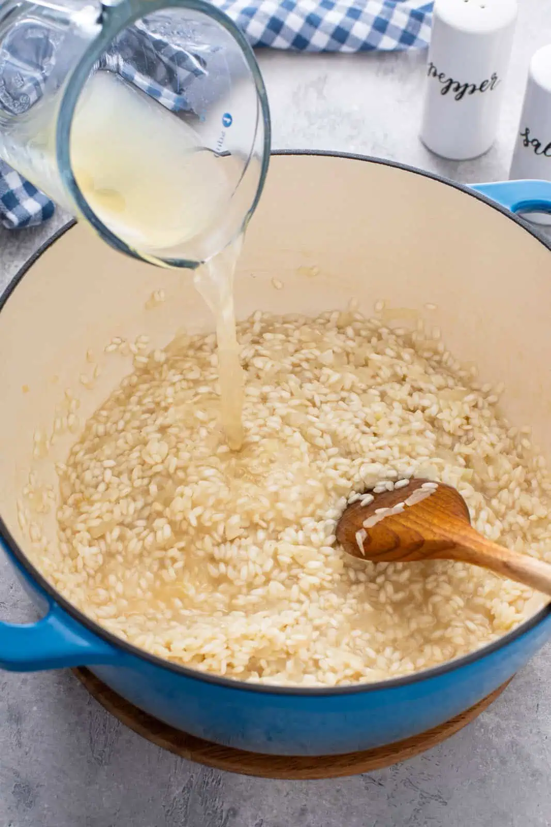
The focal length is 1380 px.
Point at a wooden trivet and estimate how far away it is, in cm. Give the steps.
Location: (274, 761)
Endpoints: (89, 691), (483, 711)
Span in pixels = sqrt((483 - 89)^2 + (711 - 691)^2) = 395 px
Physical span ≈ 19.0 cm
Distance from the camera = focal length * physical span / span in pixels = 1380 * 19.0 / 395 = 66.4 cm
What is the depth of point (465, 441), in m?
0.78
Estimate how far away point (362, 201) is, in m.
0.78
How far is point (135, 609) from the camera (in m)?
0.71
